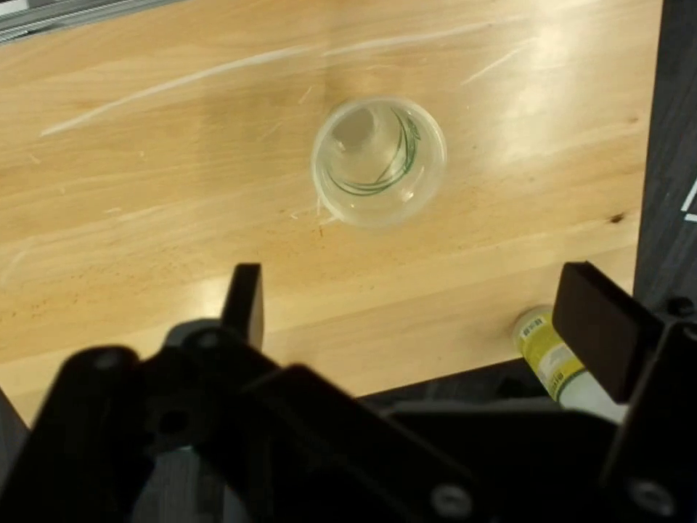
Prompt: Next, the distance between point column 97, row 44 and point column 194, row 245. (in meters)
Response: Roughly 0.192 meters

Prompt: How far back from the lens is the cups (meters)? Write "skip" for anything that's not in the picture.
Response: Roughly 0.502 meters

Prompt: How far back from the lens is point column 295, row 199 (meters)?
Response: Roughly 0.506 meters

Prompt: Compare the depth of the light-wood table at column 147, row 182 and point column 611, row 185. Which is farther? Write "skip" for anything that's not in the picture.
Response: Point column 611, row 185

